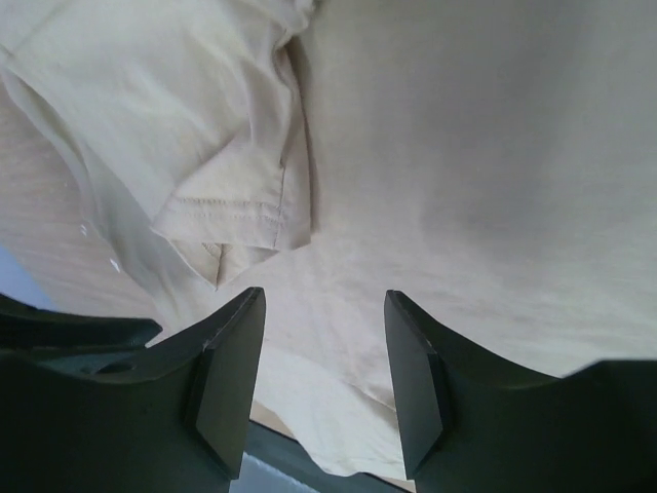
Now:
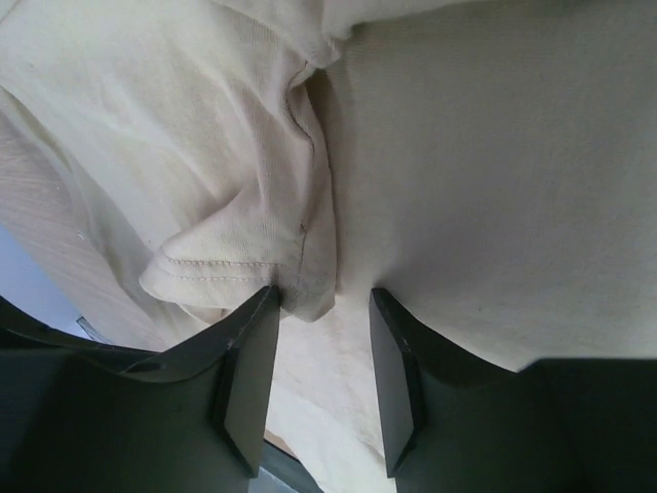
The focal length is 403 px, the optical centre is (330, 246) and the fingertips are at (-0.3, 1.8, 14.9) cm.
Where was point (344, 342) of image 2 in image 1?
[326, 280]
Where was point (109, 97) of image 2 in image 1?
[128, 80]
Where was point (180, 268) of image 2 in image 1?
[184, 206]
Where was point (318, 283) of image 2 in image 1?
[296, 213]
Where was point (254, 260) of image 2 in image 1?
[243, 199]
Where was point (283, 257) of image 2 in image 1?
[267, 193]
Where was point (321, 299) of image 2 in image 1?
[299, 227]
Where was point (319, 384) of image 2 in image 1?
[307, 332]
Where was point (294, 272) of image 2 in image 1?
[276, 207]
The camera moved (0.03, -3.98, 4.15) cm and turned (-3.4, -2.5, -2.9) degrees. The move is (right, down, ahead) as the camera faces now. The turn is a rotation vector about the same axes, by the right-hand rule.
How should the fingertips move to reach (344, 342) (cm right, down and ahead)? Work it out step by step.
In image 1: (326, 280)
Lens distortion: small
With the camera's turn undone = (326, 280) rotated by (3.4, 2.5, 2.9) degrees = (342, 256)
Shift in y = 256 - 342 = -86 px
Pixels from centre = 256 - 246 = 10 px
Depth = (focal length * move down - pixels from centre * move ahead) / shift = (403 * (-3.98) - 10 * 4.15) / (-86) = (-1603.94 - 41.5) / (-86) = -1645.44 / (-86) = 19.1 cm
Right of the camera = (x - centre x) * depth / focal length = (344 - 330) * 19.1 / 403 = 0.7 cm
Down from the camera = (y - centre y) * depth / focal length = (342 - 246) * 19.1 / 403 = 4.5 cm
From the fingertips = (right, down, depth) - fingertips = (0.7, 4.5, 19.1) - (-0.3, 1.8, 14.9) = (1.0, 2.7, 4.2) cm
Between the fingers? no
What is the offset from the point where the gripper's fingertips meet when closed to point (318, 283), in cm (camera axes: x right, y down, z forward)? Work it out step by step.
In image 1: (296, 213)
Lens distortion: small
With the camera's turn undone = (296, 213) rotated by (3.4, 2.5, 2.9) degrees = (316, 188)
Shift in y = 188 - 283 = -95 px
Pixels from centre = 188 - 246 = -58 px
Depth = (focal length * move down - pixels from centre * move ahead) / shift = (403 * (-3.98) - (-58) * 4.15) / (-95) = (-1603.94 - (-240.7)) / (-95) = -1363.24 / (-95) = 14.3 cm
Right of the camera = (x - centre x) * depth / focal length = (318 - 330) * 14.3 / 403 = -0.4 cm
Down from the camera = (y - centre y) * depth / focal length = (283 - 246) * 14.3 / 403 = 1.3 cm
From the fingertips = (right, down, depth) - fingertips = (-0.4, 1.3, 14.3) - (-0.3, 1.8, 14.9) = (-0.1, -0.5, -0.6) cm
Between the fingers? yes
